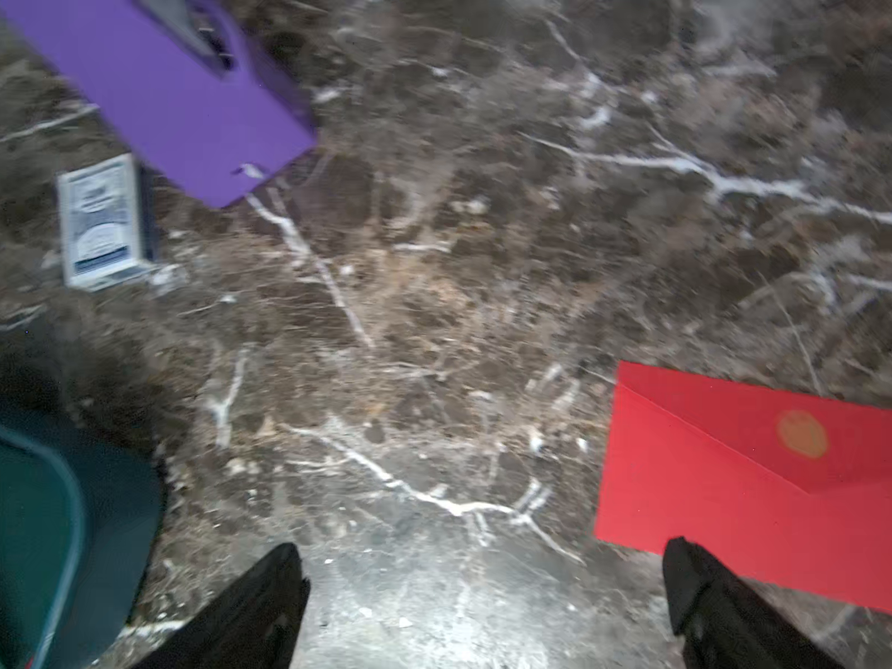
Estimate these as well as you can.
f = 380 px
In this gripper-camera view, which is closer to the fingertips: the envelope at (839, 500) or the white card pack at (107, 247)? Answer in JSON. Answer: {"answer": "envelope"}
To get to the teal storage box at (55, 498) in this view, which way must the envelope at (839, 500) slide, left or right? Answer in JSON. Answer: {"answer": "left"}
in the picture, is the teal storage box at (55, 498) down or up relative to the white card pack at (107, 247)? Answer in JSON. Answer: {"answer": "down"}
